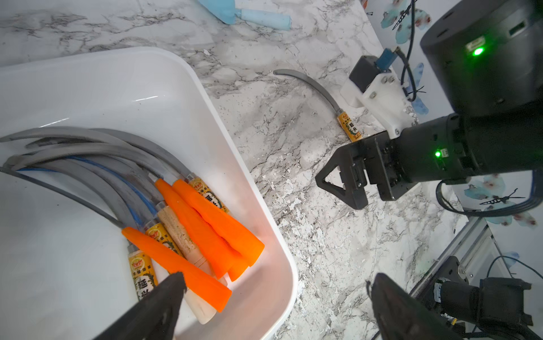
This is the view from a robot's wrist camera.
end-effector offset to the white storage box at pixel x=136, y=91	7.6 in left / 2.5 in up / 8.9 in forward
